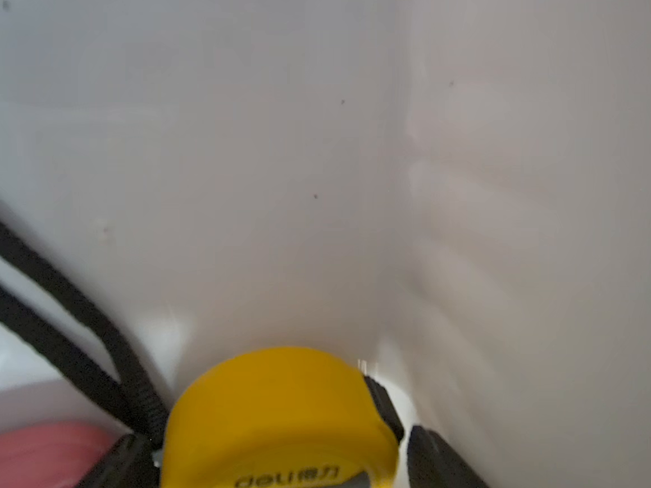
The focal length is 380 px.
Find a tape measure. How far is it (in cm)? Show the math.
Pixel: (285, 430)
Endpoints: (163, 454), (397, 454)
Size in pixels = 397 − 163 = 234 px
Real size ≈ 5.2 cm
Depth = focal length × real size ÷ size in pixels = 380 × 5.2 ÷ 234 = 8.4 cm
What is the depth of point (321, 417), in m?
0.079
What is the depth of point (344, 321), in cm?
9.8
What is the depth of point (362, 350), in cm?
10.3
